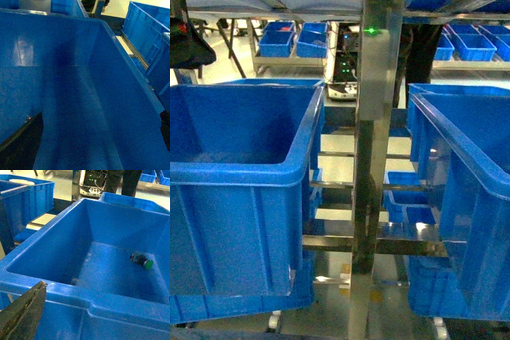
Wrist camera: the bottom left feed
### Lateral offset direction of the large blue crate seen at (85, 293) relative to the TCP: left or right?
left

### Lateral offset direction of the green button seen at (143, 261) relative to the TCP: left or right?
right

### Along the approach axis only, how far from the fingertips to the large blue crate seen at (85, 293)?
37 millimetres

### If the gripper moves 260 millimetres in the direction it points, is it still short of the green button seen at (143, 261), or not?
yes

